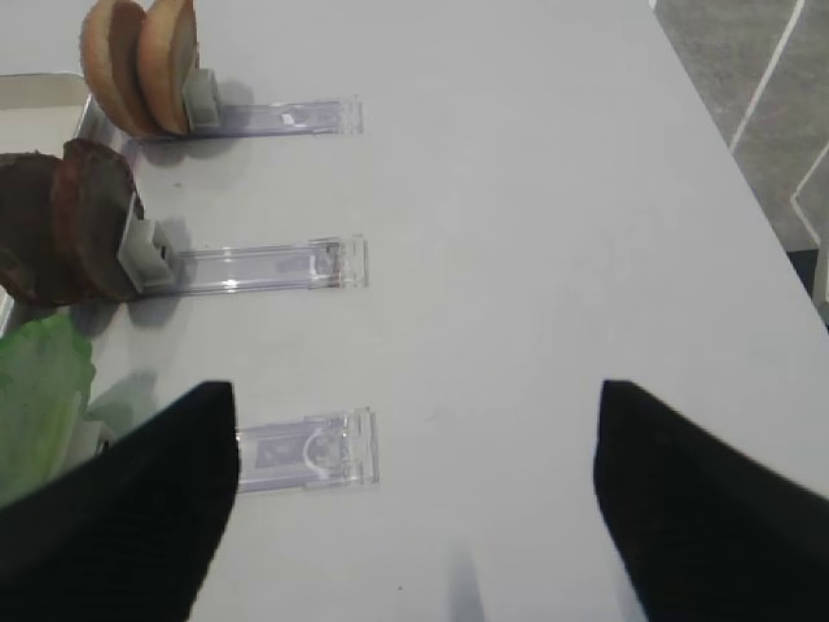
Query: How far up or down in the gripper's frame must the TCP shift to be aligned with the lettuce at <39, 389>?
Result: 0.072 m down
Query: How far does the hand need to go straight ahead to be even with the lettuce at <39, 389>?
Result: Around 0.136 m
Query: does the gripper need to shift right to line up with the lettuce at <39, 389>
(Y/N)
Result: N
